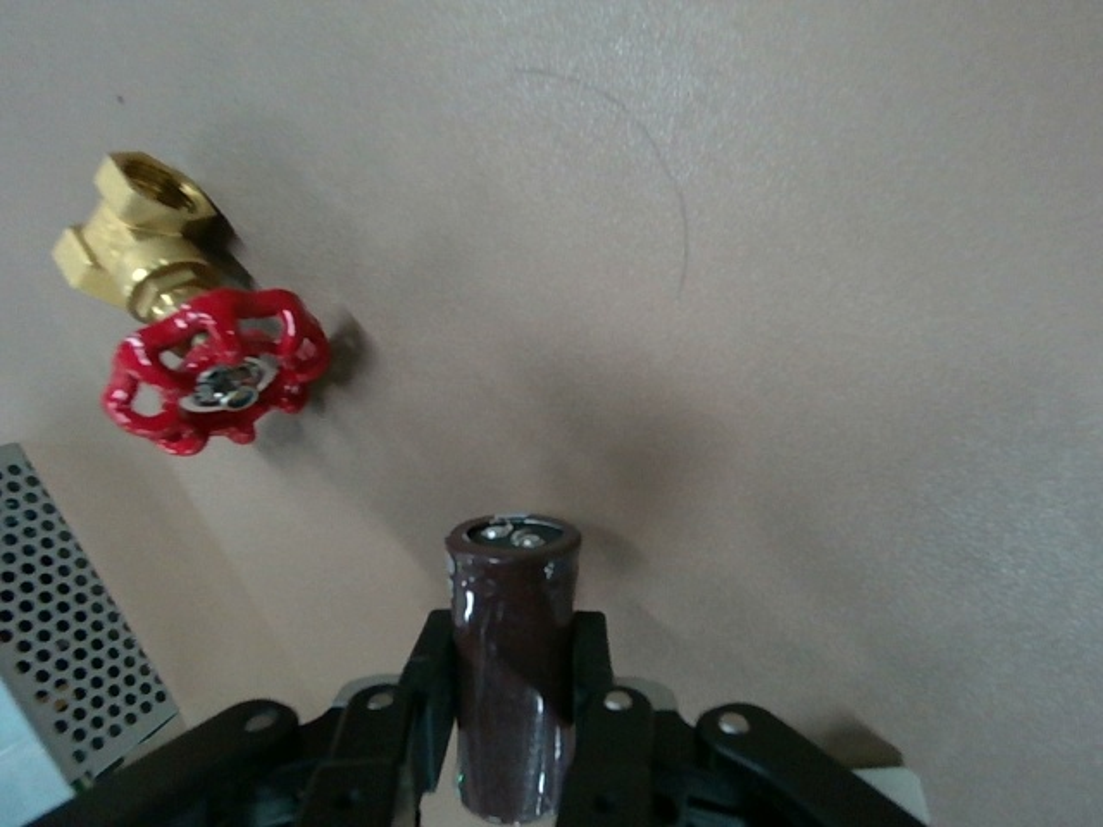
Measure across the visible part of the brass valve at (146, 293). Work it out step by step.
Physical size: about 6.6 cm
Edges: (84, 225), (259, 417)
Size in pixels = sqrt((259 - 84)^2 + (417 - 225)^2) = 260 px
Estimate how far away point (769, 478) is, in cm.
16.0
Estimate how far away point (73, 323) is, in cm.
20.4
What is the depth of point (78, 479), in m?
0.218
